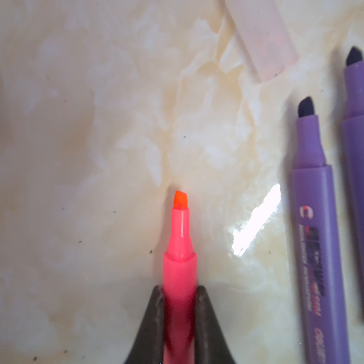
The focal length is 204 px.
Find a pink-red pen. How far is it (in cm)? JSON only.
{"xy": [180, 249], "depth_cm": 8.6}
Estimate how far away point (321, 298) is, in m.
0.087
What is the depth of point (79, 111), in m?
0.093
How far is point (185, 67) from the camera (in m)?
0.091
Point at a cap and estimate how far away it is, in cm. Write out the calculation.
Position in the image: (262, 41)
Edges: (242, 42), (283, 23)
Size in the image = √((283 - 242)² + (42 - 23)²) = 45 px
True size ≈ 1.9 cm
Distance = focal length × true size / size in the image = 204 × 1.9 / 45 = 8.6 cm
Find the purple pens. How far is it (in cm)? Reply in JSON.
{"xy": [313, 221], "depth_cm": 8.5}
